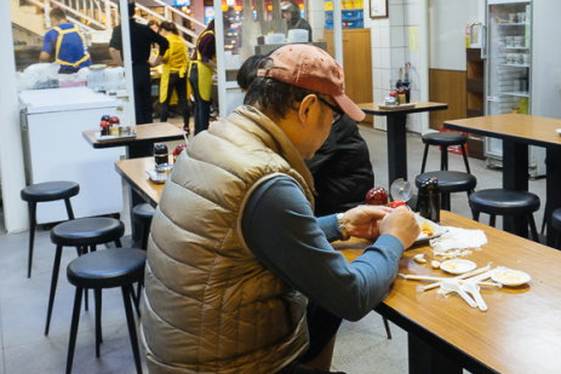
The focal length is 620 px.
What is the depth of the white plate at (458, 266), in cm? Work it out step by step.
Edge pixels: (439, 266), (476, 266)
True size ≈ 10.3 cm
Apparent size = 476 − 439 = 37 px
Depth = focal length × true size ÷ apparent size = 620 × 10.3 ÷ 37 = 172.6 cm
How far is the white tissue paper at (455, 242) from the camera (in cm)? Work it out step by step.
Edge pixels: (430, 241), (487, 239)
True size ≈ 17.7 cm
Apparent size = √((487 − 430)² + (241 − 239)²) = 57 px
Depth = focal length × true size ÷ apparent size = 620 × 17.7 ÷ 57 = 192.5 cm
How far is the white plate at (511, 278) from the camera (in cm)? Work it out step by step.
Edge pixels: (491, 273), (529, 282)
True size ≈ 9.9 cm
Apparent size = √((529 − 491)² + (282 − 273)²) = 39 px
Depth = focal length × true size ÷ apparent size = 620 × 9.9 ÷ 39 = 157.4 cm
